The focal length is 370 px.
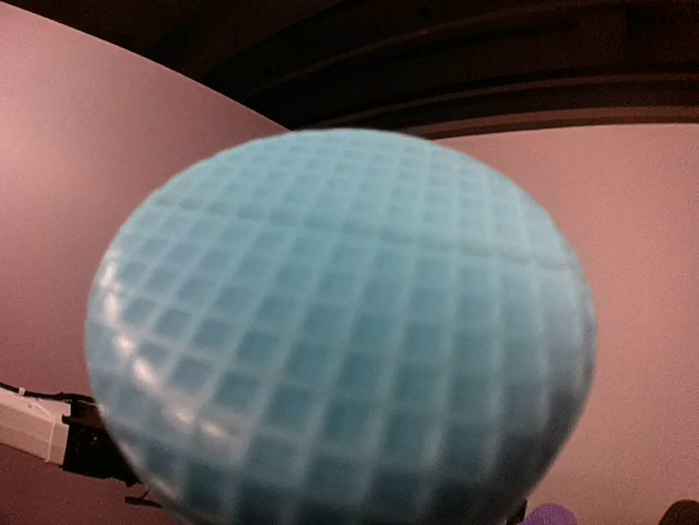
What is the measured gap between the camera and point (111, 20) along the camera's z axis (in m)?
1.97

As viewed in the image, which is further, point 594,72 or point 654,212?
point 594,72

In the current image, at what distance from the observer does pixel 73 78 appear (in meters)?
0.47

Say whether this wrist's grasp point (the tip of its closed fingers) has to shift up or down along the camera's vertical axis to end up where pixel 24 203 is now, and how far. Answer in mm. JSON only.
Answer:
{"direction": "up", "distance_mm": 144}

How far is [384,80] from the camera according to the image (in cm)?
259.1

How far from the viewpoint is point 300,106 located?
3.08m

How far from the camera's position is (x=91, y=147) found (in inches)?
20.37

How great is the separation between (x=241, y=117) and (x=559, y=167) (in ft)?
2.20

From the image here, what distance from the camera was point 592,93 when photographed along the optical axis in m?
1.63

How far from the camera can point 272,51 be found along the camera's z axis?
2646mm

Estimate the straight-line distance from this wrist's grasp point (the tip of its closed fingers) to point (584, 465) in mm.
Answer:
696

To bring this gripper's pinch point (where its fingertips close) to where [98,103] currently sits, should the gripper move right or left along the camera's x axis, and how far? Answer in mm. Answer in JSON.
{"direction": "left", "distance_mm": 420}

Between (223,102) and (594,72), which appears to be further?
(594,72)

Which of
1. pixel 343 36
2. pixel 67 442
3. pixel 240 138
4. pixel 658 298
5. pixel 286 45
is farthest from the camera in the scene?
pixel 286 45

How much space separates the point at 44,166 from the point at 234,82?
110.88 inches

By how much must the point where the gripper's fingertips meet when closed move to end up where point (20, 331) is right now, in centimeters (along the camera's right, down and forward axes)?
(-49.5, 5.4, 33.3)

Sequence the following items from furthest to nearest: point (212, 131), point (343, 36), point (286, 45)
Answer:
point (286, 45)
point (343, 36)
point (212, 131)

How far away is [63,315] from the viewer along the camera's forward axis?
1.593ft

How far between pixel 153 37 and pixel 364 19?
1.58 m

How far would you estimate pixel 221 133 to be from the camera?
2.357 ft

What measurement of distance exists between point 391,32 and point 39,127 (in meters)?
2.43

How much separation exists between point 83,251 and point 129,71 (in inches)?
13.30

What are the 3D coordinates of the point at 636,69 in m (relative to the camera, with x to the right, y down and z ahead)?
(1.695, -1.106, 1.466)

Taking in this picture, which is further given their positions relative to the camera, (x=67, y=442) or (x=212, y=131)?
(x=212, y=131)

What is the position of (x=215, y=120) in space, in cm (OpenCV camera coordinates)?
(-25.6, -29.4, 70.8)

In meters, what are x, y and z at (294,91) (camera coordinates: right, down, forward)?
(-0.399, -1.522, 3.064)

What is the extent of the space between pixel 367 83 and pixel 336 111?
0.34 m
